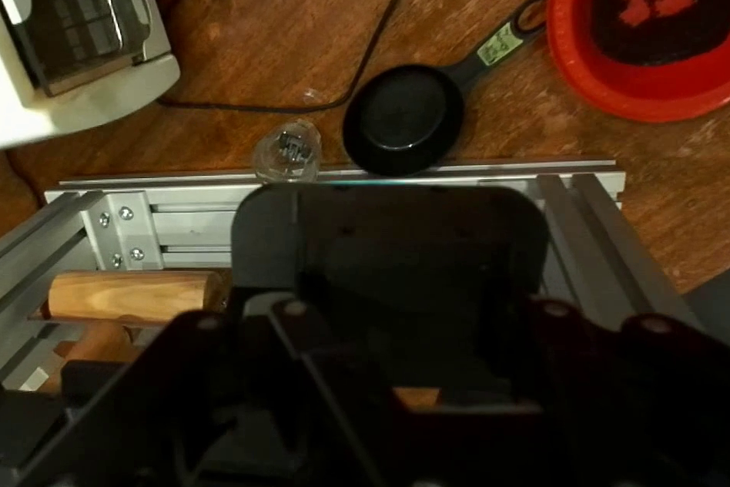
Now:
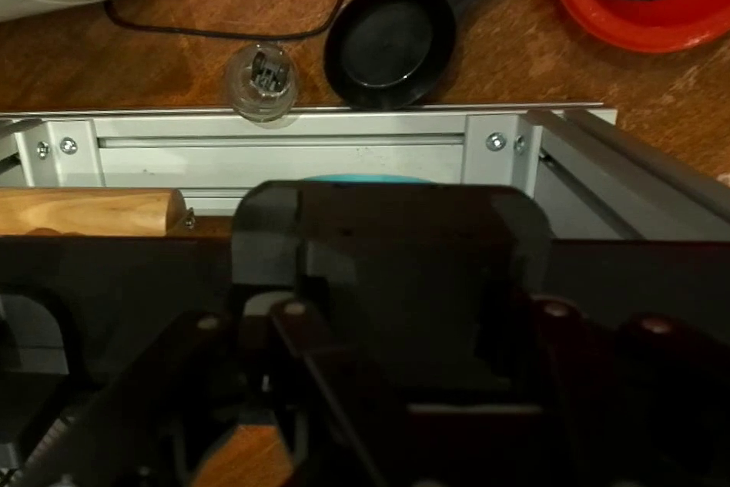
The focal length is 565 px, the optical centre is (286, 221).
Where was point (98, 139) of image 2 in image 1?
[151, 206]
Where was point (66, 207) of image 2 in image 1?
[122, 294]
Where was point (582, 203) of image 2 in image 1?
[567, 291]
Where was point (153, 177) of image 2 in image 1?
[199, 237]
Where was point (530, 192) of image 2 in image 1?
hidden
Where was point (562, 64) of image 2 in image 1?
[575, 123]
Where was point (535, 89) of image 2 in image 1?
[550, 146]
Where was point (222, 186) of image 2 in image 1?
hidden
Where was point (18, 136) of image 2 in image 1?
[84, 214]
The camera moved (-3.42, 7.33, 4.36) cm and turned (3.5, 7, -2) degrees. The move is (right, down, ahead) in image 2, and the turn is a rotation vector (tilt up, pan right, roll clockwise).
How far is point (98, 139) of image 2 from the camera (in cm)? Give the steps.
In image 1: (151, 206)
Lens distortion: small
Without the rotation = (151, 206) rotated by (-3.5, -7, 2) degrees = (75, 235)
Disparity in y = 235 - 139 = 96 px
Pixels from centre = 235 - 221 = 14 px
Depth = (focal length * move down - pixels from centre * move ahead) / disparity = (565 * 7.33 - 14 * 4.36) / 96 = (4141.45 - 61.04) / 96 = 4080.41 / 96 = 42.5 cm
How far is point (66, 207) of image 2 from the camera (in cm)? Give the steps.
In image 1: (122, 294)
Lens distortion: small
Without the rotation = (122, 294) rotated by (-3.5, -7, 2) degrees = (39, 326)
Disparity in y = 326 - 207 = 119 px
Pixels from centre = 326 - 221 = 105 px
Depth = (focal length * move down - pixels from centre * move ahead) / disparity = (565 * 7.33 - 105 * 4.36) / 119 = (4141.45 - 457.8) / 119 = 3683.65 / 119 = 31.0 cm
